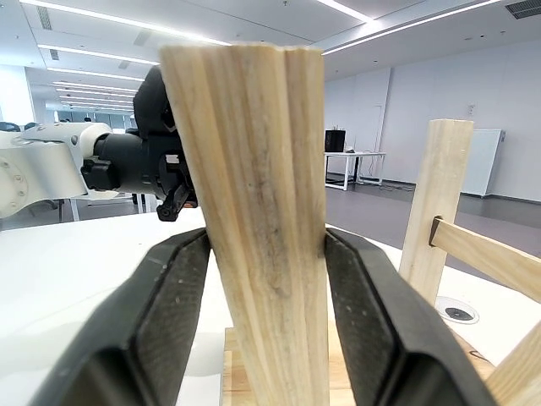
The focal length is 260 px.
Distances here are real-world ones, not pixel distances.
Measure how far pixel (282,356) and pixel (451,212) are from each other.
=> 20.1 centimetres.
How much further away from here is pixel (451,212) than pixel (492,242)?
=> 5.4 centimetres.
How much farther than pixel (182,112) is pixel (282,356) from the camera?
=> 3.5 centimetres.
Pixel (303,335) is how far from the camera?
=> 10.7 centimetres.
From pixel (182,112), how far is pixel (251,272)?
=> 5.7 centimetres.
